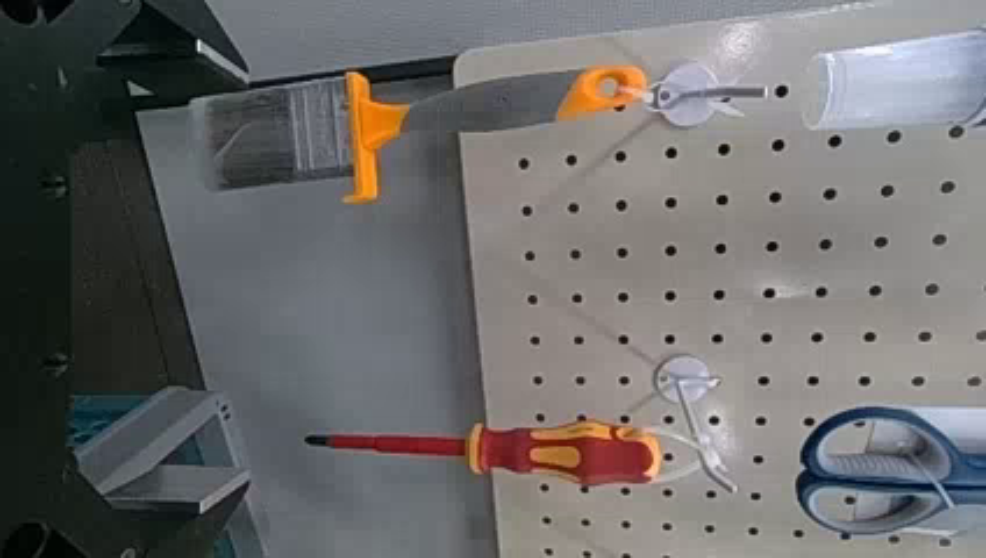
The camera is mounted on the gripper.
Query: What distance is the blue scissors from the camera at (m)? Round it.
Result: 0.23 meters
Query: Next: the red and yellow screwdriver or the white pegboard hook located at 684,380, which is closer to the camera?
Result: the red and yellow screwdriver
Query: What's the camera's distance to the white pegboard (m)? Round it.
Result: 0.29 meters
